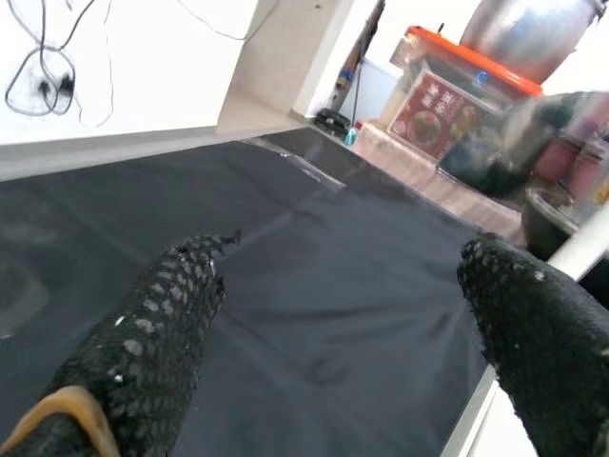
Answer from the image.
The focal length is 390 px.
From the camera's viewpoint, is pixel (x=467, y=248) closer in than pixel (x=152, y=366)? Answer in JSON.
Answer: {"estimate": false}
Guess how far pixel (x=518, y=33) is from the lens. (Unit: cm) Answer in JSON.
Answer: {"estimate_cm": 85.4}
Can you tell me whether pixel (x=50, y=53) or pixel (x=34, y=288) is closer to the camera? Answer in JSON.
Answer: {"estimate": "pixel (x=34, y=288)"}
